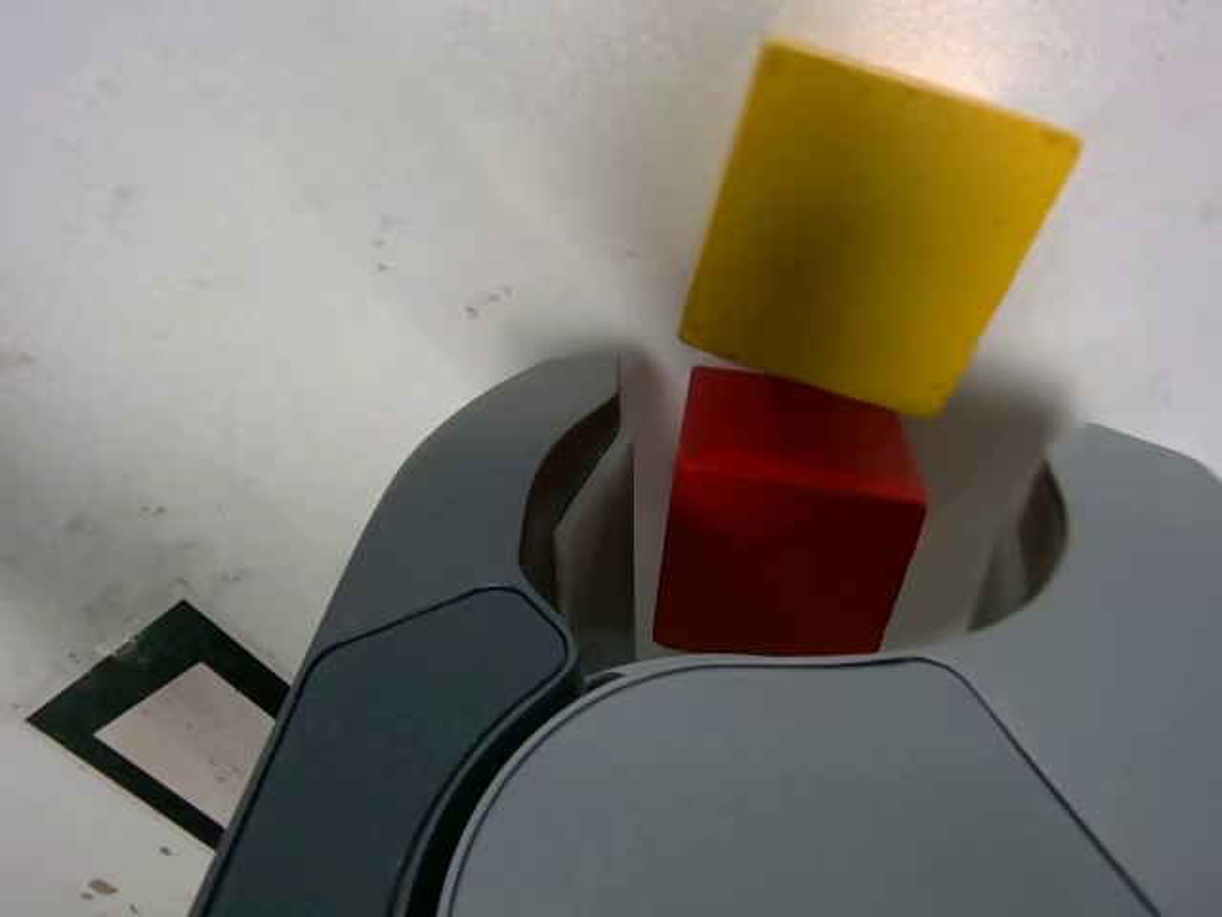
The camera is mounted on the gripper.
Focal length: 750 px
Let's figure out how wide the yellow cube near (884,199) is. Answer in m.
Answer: 0.040
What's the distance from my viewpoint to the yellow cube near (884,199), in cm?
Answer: 9.5
